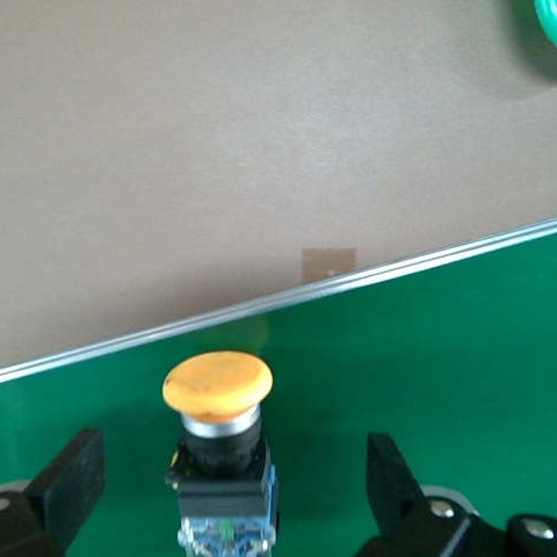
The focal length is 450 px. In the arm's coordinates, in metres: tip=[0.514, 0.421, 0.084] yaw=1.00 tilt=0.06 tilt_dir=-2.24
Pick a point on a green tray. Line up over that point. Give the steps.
Green tray: at (486, 351)
Going straight down, the gripper lands at: (239, 443)
Gap right in the image ~ 0.097 m
Gap up in the image ~ 0.029 m
Image right, in the arm's axes = (cos(yaw), sin(yaw)) = (cos(1.00), sin(1.00)) = (0.540, 0.841)
Image up, in the arm's axes = (-sin(yaw), cos(yaw)) = (-0.841, 0.540)
Move = gap right * image right + gap up * image up = 0.097 * (0.540, 0.841) + 0.029 * (-0.841, 0.540) = (0.028, 0.097) m
Target = tip + move = (0.514, 0.421) + (0.028, 0.097) = (0.542, 0.518) m
Length of the move = sqrt(0.028**2 + 0.097**2) = 0.101 m
Lined up before the move (within 0.02 m)? 0.101 >= 0.02, so no
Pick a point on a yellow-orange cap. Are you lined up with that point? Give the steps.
Yellow-orange cap: at (212, 388)
Going straight down, the gripper lands at: (239, 443)
Gap right in the image ~ -0.007 m
Gap up in the image ~ 0.024 m
Image right, in the arm's axes = (cos(yaw), sin(yaw)) = (cos(1.00), sin(1.00)) = (0.540, 0.841)
Image up, in the arm's axes = (-sin(yaw), cos(yaw)) = (-0.841, 0.540)
Move = gap right * image right + gap up * image up = -0.007 * (0.540, 0.841) + 0.024 * (-0.841, 0.540) = (-0.024, 0.007) m
Target = tip + move = (0.514, 0.421) + (-0.024, 0.007) = (0.490, 0.428) m
Length of the move = sqrt((-0.024)**2 + 0.007**2) = 0.025 m
Lined up (within 0.02 m)? 0.025 >= 0.02, so no
